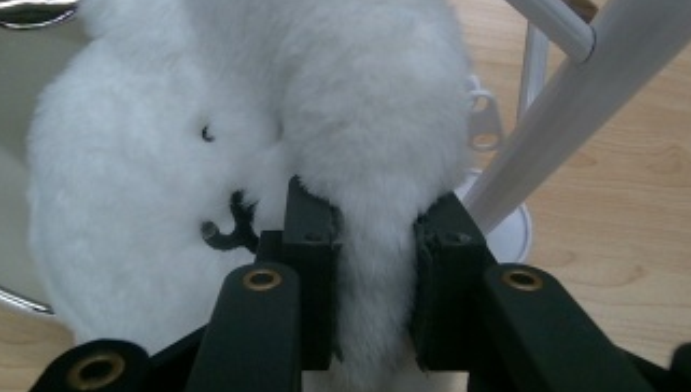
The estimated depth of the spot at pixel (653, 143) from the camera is 27 centimeters.
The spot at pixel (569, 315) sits 6 centimeters from the camera.
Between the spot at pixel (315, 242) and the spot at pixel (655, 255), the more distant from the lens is the spot at pixel (655, 255).
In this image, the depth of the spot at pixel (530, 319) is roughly 6 centimeters.
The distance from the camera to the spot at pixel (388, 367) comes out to 9 centimeters.
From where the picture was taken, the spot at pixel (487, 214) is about 19 centimeters away.
